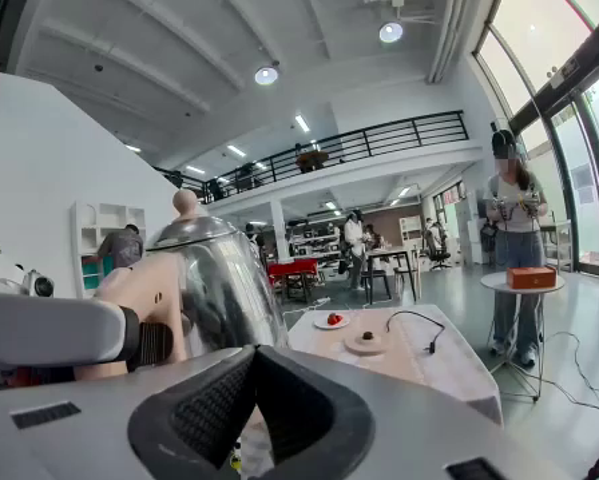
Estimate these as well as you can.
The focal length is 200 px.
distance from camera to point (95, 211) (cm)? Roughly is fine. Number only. 167
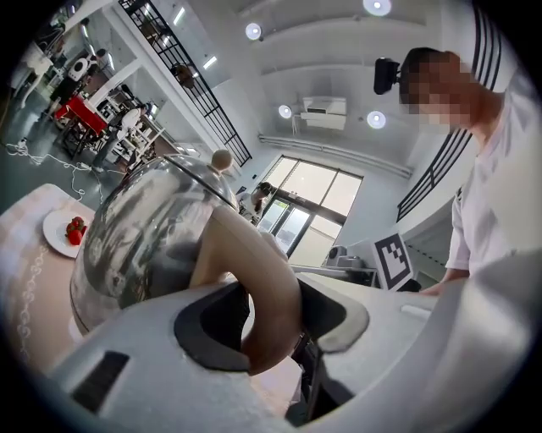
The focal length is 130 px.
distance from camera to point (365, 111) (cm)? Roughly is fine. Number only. 291
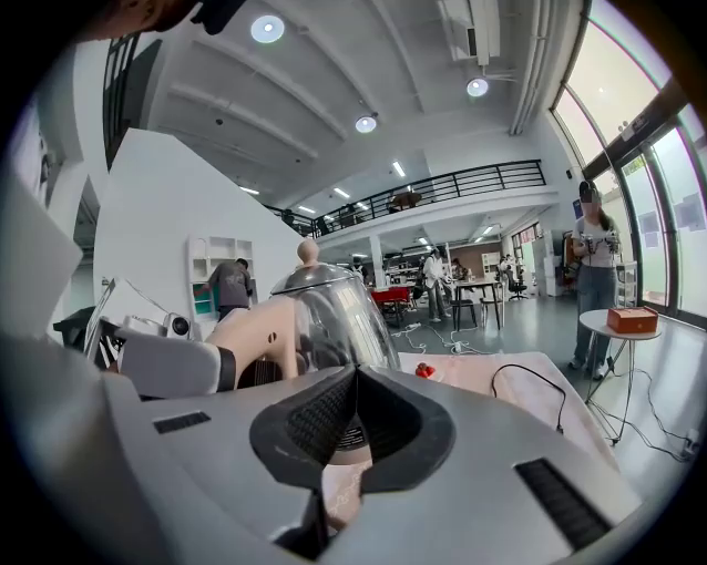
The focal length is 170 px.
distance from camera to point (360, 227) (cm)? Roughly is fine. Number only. 504
